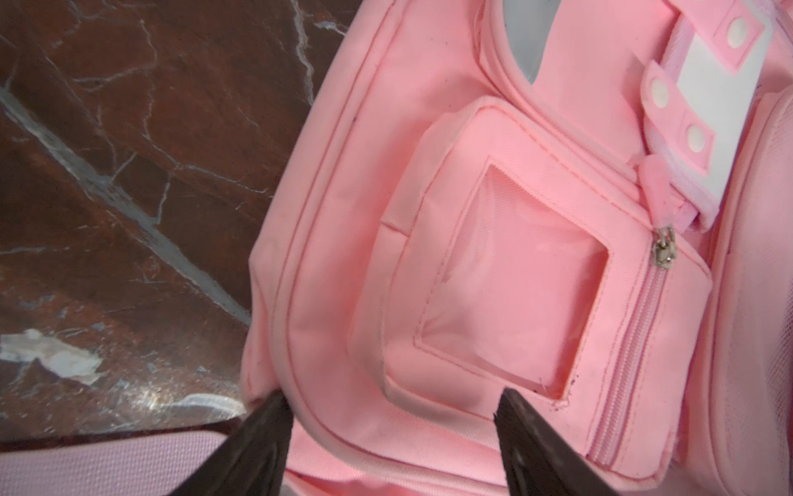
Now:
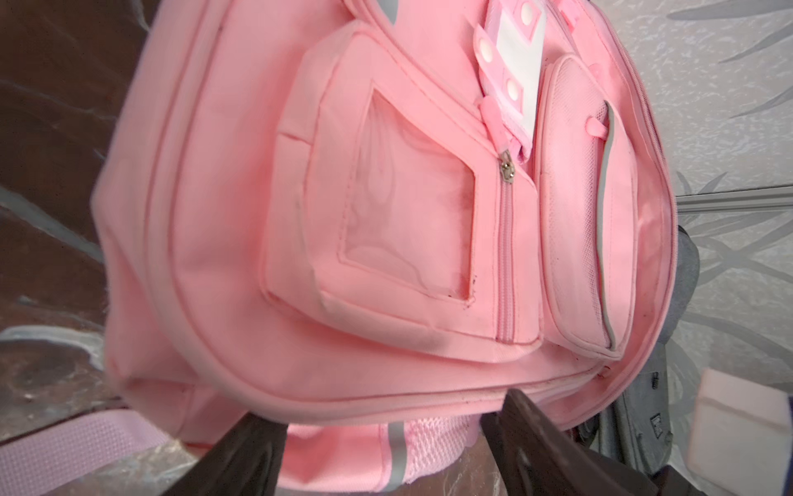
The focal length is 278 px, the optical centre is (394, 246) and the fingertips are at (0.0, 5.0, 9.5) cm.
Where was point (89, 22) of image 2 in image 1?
[270, 107]
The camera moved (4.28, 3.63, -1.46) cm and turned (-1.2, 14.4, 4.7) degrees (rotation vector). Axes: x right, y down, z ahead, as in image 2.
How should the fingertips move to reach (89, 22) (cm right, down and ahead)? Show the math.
Match in image 1: (270, 107)
Lens distortion: small
Without the rotation = (270, 107) rotated by (1.2, -14.4, -4.7) degrees = (157, 90)
Shift in x = 157 - 89 = 68 px
Pixels from centre = 157 - 394 = -237 px
Depth = (focal length * move right - pixels from centre * move ahead) / shift = (278 * 4.28 - (-237) * (-1.46)) / 68 = (1189.84 - 346.02) / 68 = 843.82 / 68 = 12.4 cm
Right of the camera ~ -13.7 cm
Down from the camera ~ -9.4 cm
From the fingertips = (right, down, depth) - fingertips = (-13.7, -9.4, 12.4) - (0.0, 5.0, 9.5) = (-13.7, -14.4, 2.9) cm
Between the fingers? no
